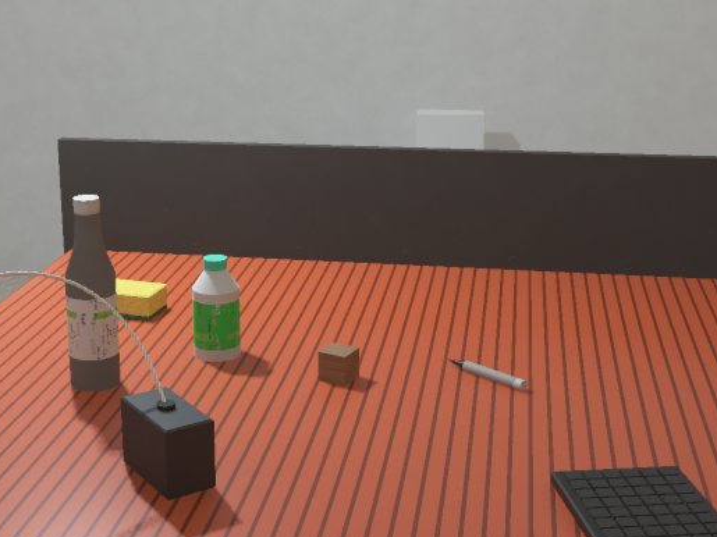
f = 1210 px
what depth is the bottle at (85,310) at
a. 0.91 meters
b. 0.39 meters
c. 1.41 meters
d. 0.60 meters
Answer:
c
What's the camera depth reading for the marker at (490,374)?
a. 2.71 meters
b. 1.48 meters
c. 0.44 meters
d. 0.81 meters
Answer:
b
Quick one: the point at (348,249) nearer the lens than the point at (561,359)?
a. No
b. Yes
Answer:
a
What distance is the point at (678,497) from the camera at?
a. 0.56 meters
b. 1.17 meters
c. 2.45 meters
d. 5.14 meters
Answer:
b
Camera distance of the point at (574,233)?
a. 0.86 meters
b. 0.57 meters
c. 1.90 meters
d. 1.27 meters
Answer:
c
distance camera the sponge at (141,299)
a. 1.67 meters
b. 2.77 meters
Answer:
a
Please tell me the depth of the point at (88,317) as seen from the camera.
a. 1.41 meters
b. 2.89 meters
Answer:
a
